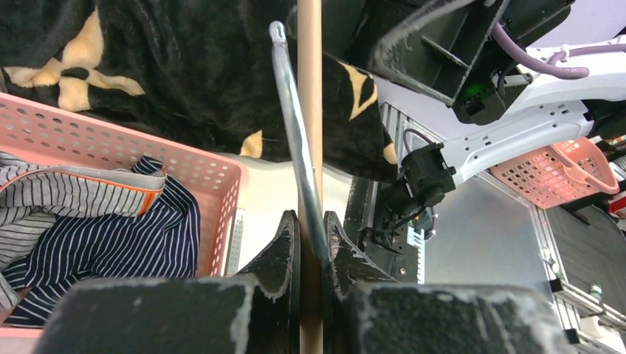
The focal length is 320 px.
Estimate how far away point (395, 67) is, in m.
0.156
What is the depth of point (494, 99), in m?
0.303
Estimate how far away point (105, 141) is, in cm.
35.9
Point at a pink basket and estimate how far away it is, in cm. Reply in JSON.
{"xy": [559, 173], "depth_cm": 80.4}
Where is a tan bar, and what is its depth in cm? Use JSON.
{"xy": [307, 102], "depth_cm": 12.6}
